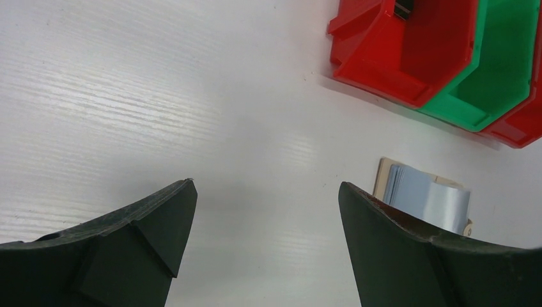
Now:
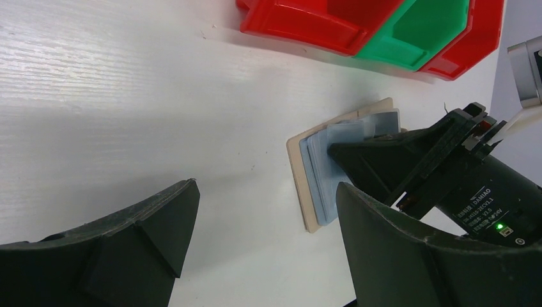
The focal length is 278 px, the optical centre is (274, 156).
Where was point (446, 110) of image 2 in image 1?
[516, 180]
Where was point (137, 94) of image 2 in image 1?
[255, 110]
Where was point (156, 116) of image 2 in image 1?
[264, 128]
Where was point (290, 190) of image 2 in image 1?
hidden
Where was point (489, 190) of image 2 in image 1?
moved
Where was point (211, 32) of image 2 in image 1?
[310, 77]
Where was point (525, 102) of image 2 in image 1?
moved
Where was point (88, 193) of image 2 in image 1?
[210, 171]
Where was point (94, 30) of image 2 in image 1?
[239, 65]
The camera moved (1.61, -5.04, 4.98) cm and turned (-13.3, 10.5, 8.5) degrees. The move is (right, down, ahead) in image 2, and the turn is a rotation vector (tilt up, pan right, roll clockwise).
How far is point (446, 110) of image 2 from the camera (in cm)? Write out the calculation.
Same point in image 1: (516, 180)
Lens distortion: small
With the camera's turn undone = (516, 180) rotated by (13.3, -10.5, -8.5) degrees = (438, 87)
Parallax in y = 87 - 110 = -23 px
Pixels from centre = 87 - 156 = -69 px
Depth = (focal length * move down - pixels from centre * move ahead) / parallax = (278 * (-5.04) - (-69) * 4.98) / (-23) = (-1401.12 - (-343.62)) / (-23) = -1057.5 / (-23) = 46.0 cm
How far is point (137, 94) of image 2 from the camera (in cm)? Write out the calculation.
Same point in image 1: (255, 110)
Lens distortion: small
With the camera's turn undone = (255, 110) rotated by (13.3, -10.5, -8.5) degrees = (187, 45)
Parallax in x = 187 - 137 = 50 px
Pixels from centre = 187 - 274 = -87 px
Depth = (focal length * move right - pixels from centre * move ahead) / parallax = (278 * 1.61 - (-87) * 4.98) / 50 = (447.58 - (-433.26)) / 50 = 880.84 / 50 = 17.6 cm
